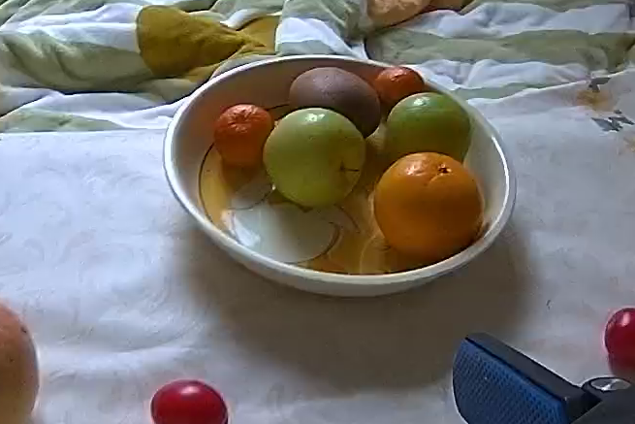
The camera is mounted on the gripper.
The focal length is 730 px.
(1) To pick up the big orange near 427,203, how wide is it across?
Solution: Around 5.5 cm
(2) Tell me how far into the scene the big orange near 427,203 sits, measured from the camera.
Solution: Around 34.5 cm
